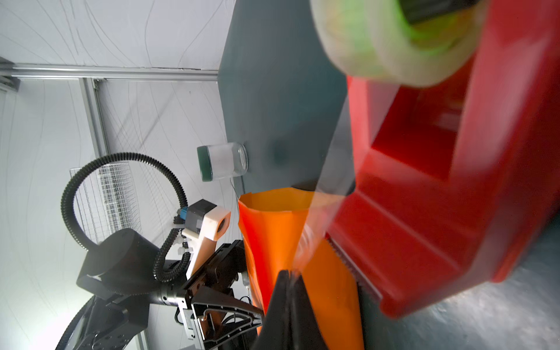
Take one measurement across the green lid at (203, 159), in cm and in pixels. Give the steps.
Actual size ≈ 8.0 cm
Opposite edges: (202, 146), (207, 181)
Size in pixels = √((207 − 202)² + (181 − 146)²) = 35 px
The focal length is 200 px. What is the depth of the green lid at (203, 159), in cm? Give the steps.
Depth = focal length × actual size / size in pixels = 200 × 8.0 / 35 = 45.7 cm
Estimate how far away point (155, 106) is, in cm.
70.3
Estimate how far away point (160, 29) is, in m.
0.500
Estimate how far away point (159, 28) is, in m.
0.496
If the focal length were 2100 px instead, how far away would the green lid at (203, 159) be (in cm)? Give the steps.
Depth = focal length × actual size / size in pixels = 2100 × 8.0 / 35 = 480.0 cm
